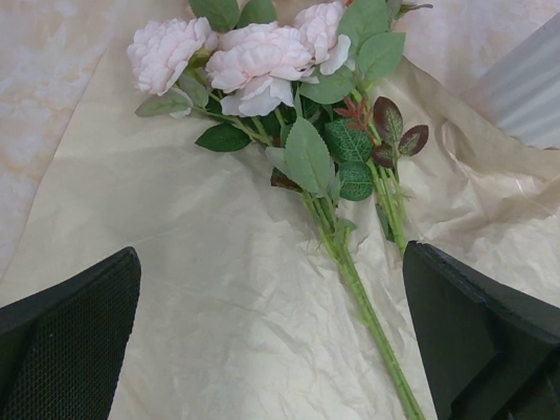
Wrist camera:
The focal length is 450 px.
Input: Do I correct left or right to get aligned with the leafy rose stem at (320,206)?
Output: right
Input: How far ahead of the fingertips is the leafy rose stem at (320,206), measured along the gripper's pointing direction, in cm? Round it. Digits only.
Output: 13
